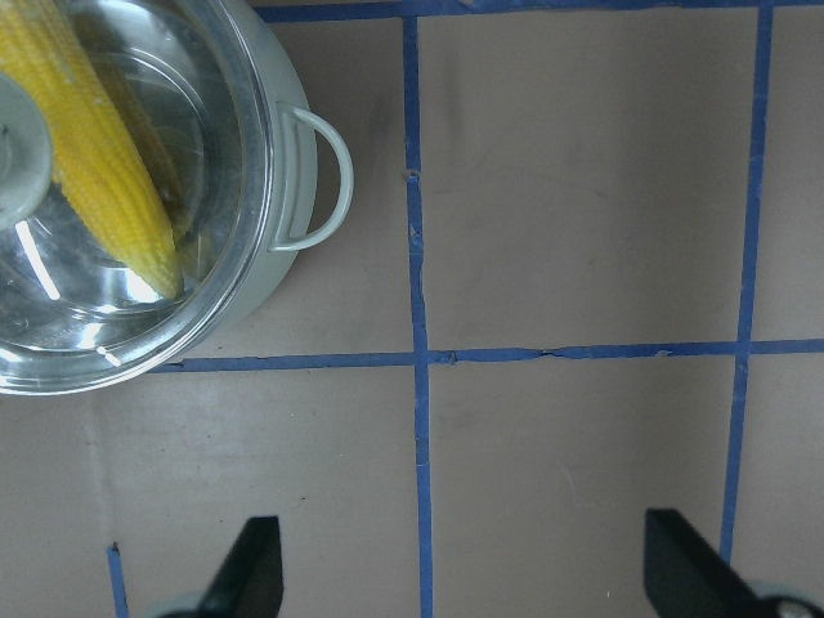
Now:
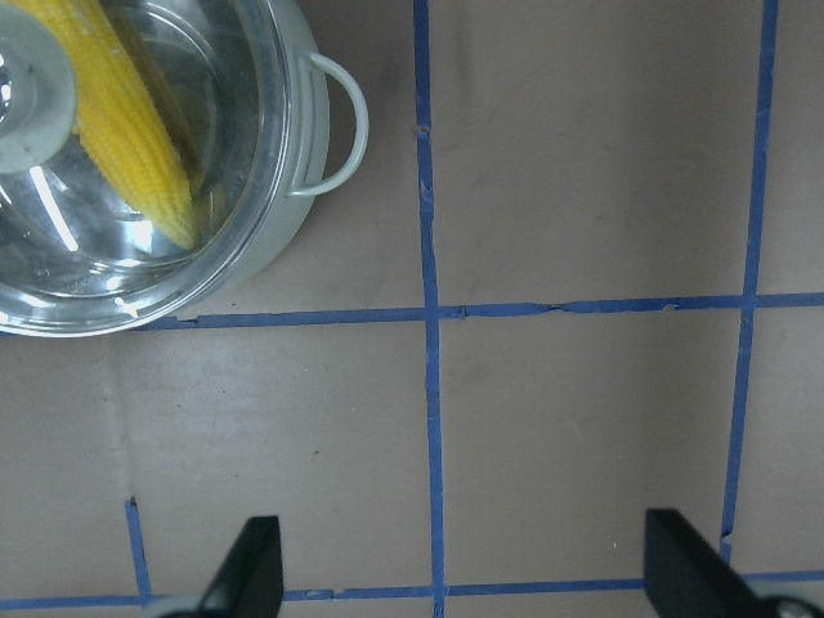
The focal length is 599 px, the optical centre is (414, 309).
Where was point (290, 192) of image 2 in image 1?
[273, 246]
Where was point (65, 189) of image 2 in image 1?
[48, 239]
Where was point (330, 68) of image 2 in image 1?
[315, 124]
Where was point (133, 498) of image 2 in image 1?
[115, 544]
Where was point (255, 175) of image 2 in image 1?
[237, 230]
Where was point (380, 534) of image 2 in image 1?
[368, 583]
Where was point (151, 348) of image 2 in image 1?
[135, 391]
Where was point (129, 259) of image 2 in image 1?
[112, 306]
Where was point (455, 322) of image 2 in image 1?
[444, 367]
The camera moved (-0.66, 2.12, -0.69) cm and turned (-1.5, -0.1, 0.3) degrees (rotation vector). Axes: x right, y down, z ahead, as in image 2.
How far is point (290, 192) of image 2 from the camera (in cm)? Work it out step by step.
In image 1: (273, 246)
Lens distortion: small
Corrected for the turn = (273, 246) rotated by (1.5, 0.1, -0.3) degrees = (273, 231)
Shift in y = 231 − 192 = 39 px
Pixels from centre = 231 − 309 = -78 px
Depth = (focal length × move down − pixels from centre × move ahead) / shift = (599 × 2.12 − (-78) × (-0.69)) / 39 = (1269.88 − 53.82) / 39 = 1216.06 / 39 = 31.2 cm
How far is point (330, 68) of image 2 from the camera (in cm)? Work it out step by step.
In image 1: (315, 124)
Lens distortion: small
Corrected for the turn = (315, 124) rotated by (1.5, 0.1, -0.3) degrees = (314, 107)
Shift in y = 107 − 68 = 39 px
Pixels from centre = 107 − 309 = -202 px
Depth = (focal length × move down − pixels from centre × move ahead) / shift = (599 × 2.12 − (-202) × (-0.69)) / 39 = (1269.88 − 139.38) / 39 = 1130.5 / 39 = 29.0 cm
